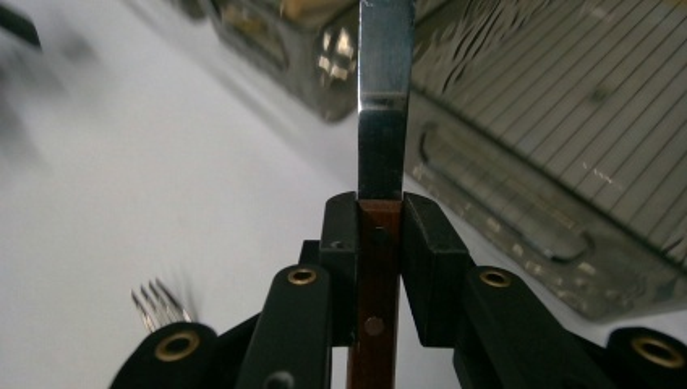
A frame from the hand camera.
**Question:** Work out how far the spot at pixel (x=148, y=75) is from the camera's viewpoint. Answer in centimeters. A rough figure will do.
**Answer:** Its depth is about 29 cm.

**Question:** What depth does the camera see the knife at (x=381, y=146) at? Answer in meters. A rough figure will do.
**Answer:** It's about 0.09 m away.

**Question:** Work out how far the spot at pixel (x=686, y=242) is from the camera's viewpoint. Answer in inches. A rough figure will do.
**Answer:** 7 in or so.

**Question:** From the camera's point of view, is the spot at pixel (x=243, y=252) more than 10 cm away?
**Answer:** Yep.

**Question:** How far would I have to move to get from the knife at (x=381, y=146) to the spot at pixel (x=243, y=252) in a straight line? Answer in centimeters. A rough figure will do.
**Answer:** Around 15 cm.

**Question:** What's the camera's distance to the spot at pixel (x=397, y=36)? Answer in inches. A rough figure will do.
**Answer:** Depth: 3 in.

